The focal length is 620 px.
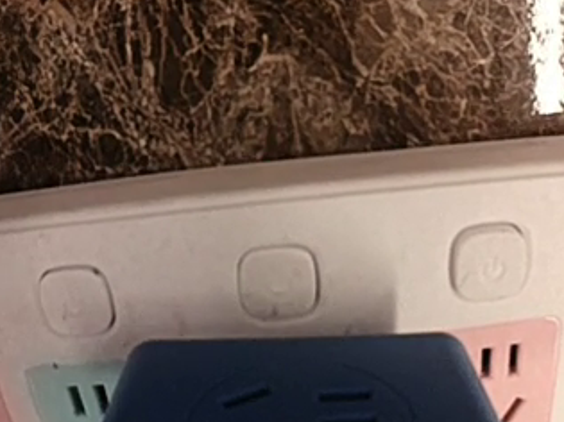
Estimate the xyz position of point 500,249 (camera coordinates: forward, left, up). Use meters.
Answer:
(0.115, -0.043, -0.007)

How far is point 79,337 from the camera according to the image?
4.80 inches

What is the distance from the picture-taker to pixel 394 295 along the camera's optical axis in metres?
0.12

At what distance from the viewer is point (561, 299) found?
118mm

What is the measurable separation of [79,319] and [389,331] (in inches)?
2.49

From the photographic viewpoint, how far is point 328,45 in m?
0.13

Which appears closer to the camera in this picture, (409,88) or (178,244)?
(178,244)

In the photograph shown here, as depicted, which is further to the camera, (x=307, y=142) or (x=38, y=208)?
(x=307, y=142)

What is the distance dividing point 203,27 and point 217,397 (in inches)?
3.23

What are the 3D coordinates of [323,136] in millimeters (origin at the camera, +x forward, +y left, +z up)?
(140, -9, 17)

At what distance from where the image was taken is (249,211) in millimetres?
114

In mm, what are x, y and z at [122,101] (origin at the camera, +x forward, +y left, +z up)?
(137, 37, 25)

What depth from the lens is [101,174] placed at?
0.14m

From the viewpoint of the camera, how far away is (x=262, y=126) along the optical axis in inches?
5.47

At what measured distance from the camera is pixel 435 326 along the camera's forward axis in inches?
4.74

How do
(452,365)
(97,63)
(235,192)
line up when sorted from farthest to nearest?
(97,63), (235,192), (452,365)

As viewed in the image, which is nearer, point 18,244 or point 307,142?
point 18,244

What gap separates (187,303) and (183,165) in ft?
0.12

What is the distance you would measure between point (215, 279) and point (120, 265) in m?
0.02

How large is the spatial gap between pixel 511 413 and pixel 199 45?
0.11 meters

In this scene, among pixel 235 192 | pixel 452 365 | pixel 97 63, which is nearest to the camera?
pixel 452 365

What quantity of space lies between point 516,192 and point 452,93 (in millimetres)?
34

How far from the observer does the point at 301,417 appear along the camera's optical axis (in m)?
0.08
